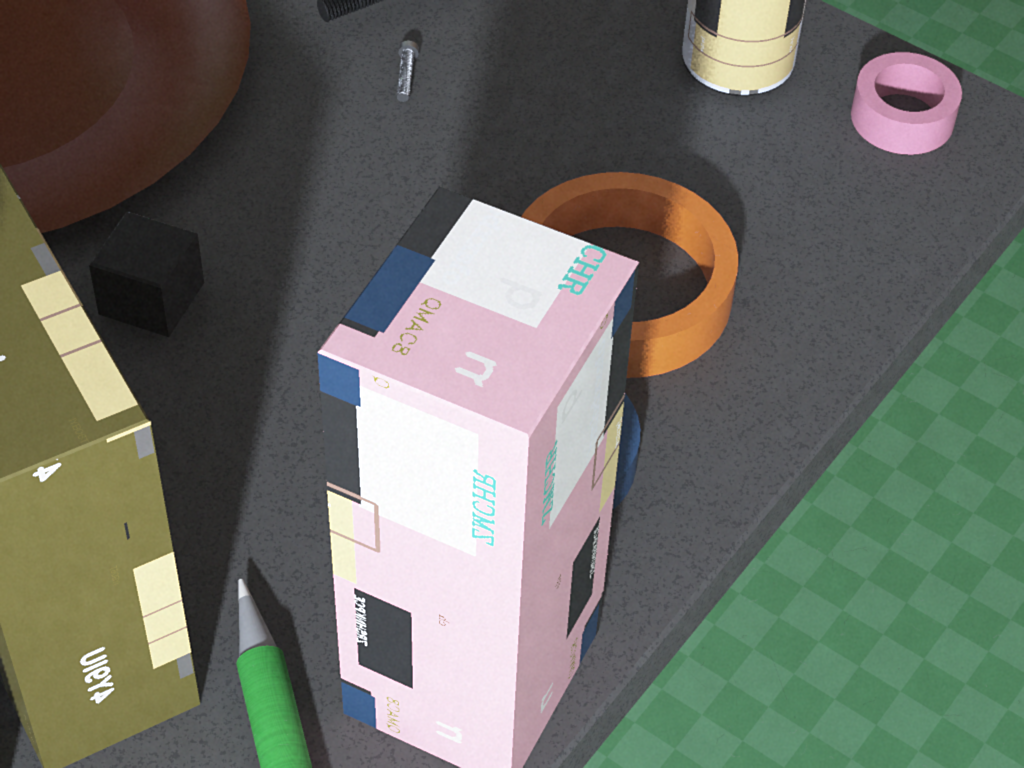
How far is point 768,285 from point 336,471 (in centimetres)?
31.1

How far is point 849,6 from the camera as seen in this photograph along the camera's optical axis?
95.25 inches

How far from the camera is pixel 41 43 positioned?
0.975 m

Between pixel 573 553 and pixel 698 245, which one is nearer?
pixel 573 553

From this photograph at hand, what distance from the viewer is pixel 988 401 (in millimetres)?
2054

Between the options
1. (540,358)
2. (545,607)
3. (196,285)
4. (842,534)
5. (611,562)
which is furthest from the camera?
(842,534)

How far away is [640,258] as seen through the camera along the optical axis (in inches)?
35.61

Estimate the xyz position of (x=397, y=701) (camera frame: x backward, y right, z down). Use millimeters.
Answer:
(-732, -40, 111)

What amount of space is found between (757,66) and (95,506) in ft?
1.412

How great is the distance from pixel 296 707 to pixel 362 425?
0.171m

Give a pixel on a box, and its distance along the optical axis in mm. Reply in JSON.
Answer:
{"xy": [473, 476], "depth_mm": 608}

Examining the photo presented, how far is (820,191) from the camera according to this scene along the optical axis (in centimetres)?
93.3

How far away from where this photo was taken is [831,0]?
7.957 feet

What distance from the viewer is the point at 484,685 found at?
2.280 ft

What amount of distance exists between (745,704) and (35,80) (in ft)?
3.469

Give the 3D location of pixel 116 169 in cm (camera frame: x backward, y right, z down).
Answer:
(-91.3, -17.3, -9.4)

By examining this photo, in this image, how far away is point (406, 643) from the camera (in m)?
0.699

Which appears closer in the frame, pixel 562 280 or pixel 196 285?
pixel 562 280
